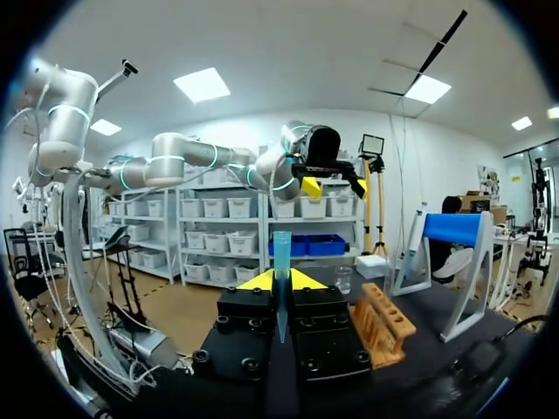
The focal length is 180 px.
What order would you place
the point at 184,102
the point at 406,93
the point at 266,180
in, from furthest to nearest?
the point at 184,102 → the point at 406,93 → the point at 266,180

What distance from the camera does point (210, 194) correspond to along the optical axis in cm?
263.1

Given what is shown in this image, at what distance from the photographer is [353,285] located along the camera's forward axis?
1.983ft

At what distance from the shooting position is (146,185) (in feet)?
1.673

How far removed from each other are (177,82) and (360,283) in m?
2.601

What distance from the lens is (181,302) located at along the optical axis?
1643 mm

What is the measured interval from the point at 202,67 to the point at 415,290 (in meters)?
2.548

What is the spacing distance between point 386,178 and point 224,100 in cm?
267.9

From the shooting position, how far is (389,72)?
149.9 centimetres

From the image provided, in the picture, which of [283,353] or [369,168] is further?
[369,168]

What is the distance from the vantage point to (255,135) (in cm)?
268.7

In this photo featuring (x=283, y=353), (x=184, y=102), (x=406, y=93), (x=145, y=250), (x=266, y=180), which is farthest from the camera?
(x=145, y=250)

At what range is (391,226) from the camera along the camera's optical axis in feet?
7.891

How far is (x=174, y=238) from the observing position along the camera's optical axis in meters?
2.604

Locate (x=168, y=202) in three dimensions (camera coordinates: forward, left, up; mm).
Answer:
(2397, 1733, 23)

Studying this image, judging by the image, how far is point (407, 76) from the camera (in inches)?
57.77

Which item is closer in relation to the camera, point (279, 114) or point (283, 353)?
point (283, 353)

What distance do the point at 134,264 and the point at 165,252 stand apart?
0.666 metres

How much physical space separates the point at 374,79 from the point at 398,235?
2.231m

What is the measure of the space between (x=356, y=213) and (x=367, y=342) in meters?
2.252

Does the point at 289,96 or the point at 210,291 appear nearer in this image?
the point at 210,291

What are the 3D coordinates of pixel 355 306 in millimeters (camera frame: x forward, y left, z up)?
(390, -185, -263)

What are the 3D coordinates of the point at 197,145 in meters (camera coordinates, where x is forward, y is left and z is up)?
(0.612, 0.318, 0.217)
